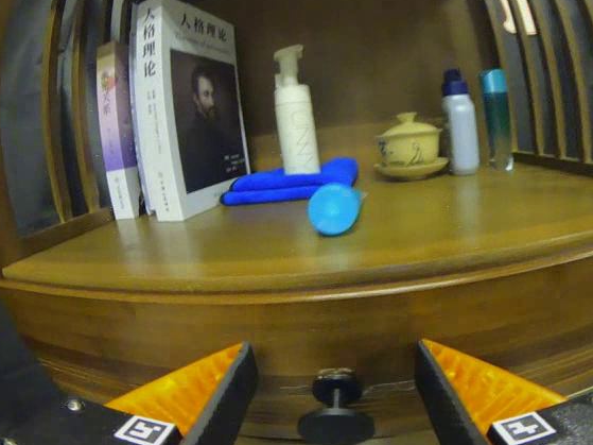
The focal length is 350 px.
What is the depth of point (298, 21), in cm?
45.2
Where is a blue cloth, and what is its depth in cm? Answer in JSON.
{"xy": [267, 186], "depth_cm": 36.2}
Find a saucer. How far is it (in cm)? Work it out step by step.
Location: (404, 173)
Opposite edges: (380, 173), (446, 166)
Apparent size = √((446 - 380)² + (173 - 166)²) = 66 px
Actual size ≈ 7.5 cm
Depth = focal length × actual size / apparent size = 350 × 7.5 / 66 = 39.8 cm
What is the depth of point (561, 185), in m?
0.269
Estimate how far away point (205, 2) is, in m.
0.444
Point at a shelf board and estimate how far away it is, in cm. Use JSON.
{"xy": [442, 226], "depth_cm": 20.7}
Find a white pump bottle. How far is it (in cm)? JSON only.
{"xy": [296, 131], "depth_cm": 38.8}
